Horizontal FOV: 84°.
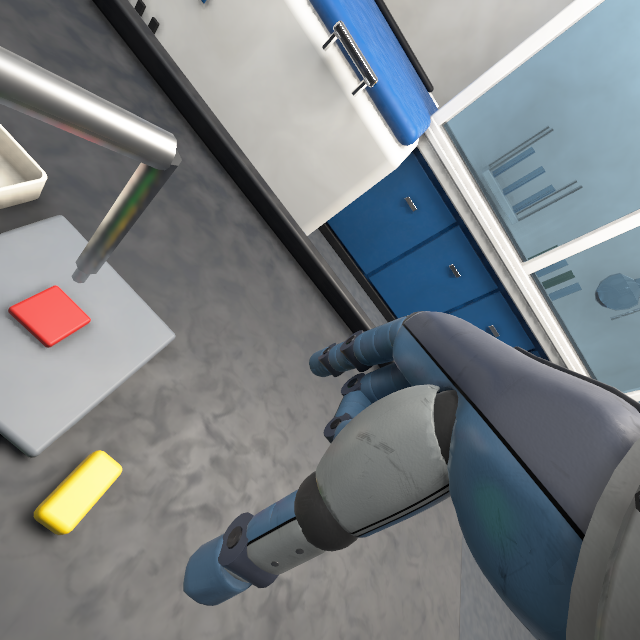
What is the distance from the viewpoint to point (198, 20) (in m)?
1.483

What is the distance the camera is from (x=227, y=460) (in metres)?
0.407

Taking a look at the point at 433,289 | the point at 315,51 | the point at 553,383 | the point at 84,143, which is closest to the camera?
the point at 553,383

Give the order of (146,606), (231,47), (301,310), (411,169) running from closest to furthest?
(146,606)
(301,310)
(231,47)
(411,169)

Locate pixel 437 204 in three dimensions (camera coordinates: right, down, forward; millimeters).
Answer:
(718, -706, 2176)

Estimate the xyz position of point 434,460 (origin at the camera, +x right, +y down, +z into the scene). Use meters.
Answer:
(0.023, 0.029, 0.073)

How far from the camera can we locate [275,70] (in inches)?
58.37

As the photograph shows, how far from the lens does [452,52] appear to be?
2.743m

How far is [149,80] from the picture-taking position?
22.39 inches

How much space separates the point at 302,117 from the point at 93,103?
5.224ft

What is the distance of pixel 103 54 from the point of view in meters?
0.518

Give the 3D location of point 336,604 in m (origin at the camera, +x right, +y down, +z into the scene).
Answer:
(0.020, 0.348, 0.436)

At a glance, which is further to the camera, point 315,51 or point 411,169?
point 411,169

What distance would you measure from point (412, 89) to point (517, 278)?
123.2cm

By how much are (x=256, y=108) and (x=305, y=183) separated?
379 mm

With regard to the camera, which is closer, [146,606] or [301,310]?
[146,606]

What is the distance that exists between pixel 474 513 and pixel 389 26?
2.875 meters

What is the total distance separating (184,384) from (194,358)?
36mm

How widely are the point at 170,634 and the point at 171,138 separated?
386mm

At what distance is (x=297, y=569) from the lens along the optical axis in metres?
0.416

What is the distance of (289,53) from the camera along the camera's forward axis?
4.701 ft

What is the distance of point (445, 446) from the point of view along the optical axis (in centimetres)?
7.3

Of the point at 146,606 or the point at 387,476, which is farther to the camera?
the point at 146,606
